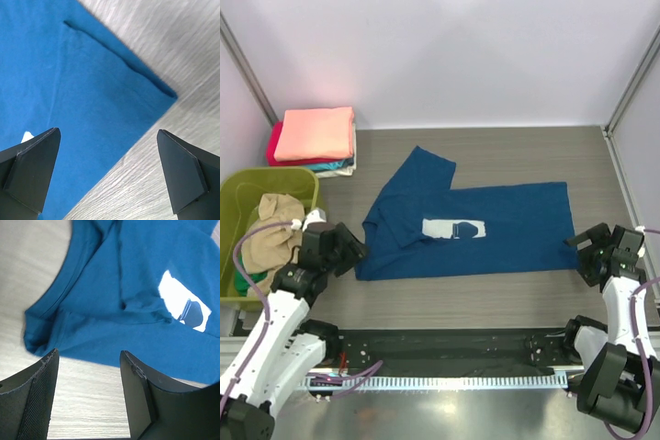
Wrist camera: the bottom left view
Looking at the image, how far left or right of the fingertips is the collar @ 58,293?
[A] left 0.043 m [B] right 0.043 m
[A]

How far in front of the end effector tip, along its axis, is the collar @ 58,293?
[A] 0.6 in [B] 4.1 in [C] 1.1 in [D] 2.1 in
[B]

